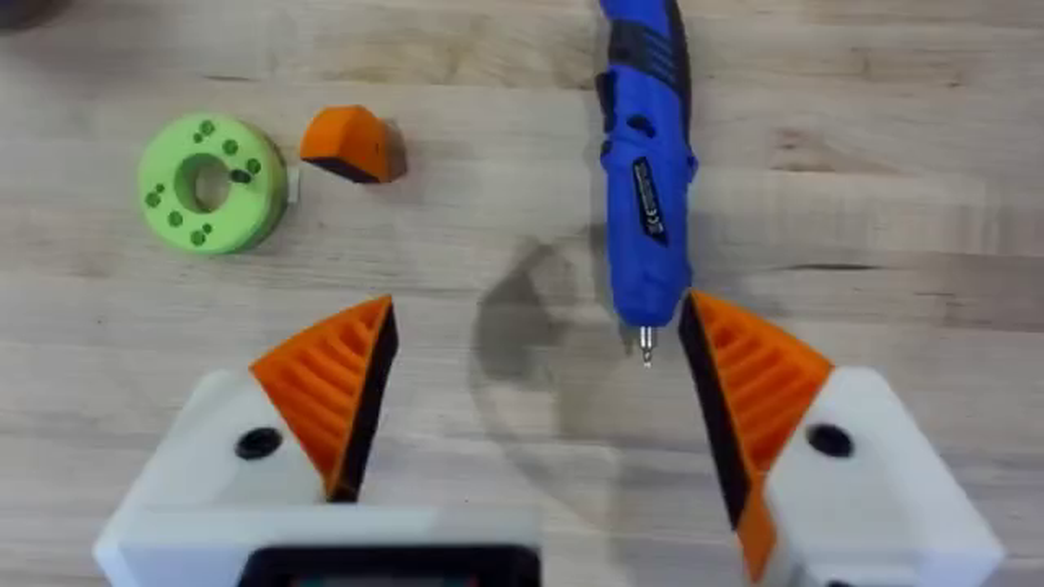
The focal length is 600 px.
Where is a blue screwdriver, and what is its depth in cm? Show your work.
Position in the image: (643, 83)
Edge pixels: (607, 184), (693, 178)
Apparent span = √((693 - 607)² + (184 - 178)²) = 86 px
Actual span ≈ 5.0 cm
Distance = focal length × actual span / apparent span = 600 × 5.0 / 86 = 34.9 cm
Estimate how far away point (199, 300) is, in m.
0.40
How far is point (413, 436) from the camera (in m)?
0.39
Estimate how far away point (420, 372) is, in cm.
38.8
